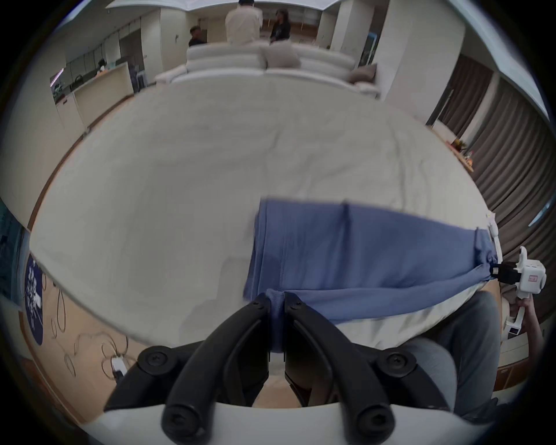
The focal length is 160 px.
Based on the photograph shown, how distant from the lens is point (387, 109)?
646 mm

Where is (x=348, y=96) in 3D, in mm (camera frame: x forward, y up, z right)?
(585, 605, 334)

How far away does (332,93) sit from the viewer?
1.826ft

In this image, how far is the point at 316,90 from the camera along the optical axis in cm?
53.8

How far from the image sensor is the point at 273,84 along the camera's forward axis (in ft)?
1.700

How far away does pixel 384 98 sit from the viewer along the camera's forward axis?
1.243 meters

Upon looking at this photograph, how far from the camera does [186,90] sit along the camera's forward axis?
0.455m

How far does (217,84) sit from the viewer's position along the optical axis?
1.598 ft

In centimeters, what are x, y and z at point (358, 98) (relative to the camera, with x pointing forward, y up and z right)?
(61.0, 63.1, 40.8)

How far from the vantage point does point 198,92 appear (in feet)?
1.397

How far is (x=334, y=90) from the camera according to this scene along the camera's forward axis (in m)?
0.611
